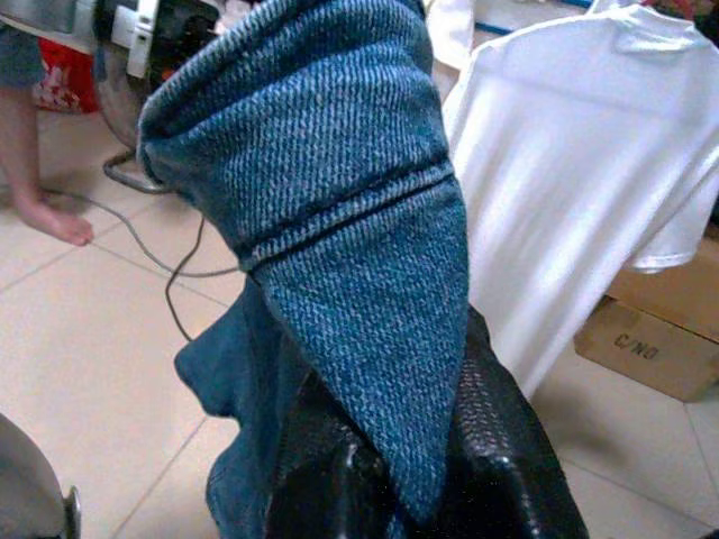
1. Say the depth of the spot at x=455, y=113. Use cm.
In camera coordinates, the spot at x=455, y=113 has a depth of 54.4 cm.
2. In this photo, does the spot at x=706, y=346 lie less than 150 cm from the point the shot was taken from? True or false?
True.
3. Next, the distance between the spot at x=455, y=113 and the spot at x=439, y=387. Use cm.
The distance separating the spot at x=455, y=113 and the spot at x=439, y=387 is roughly 53.3 cm.
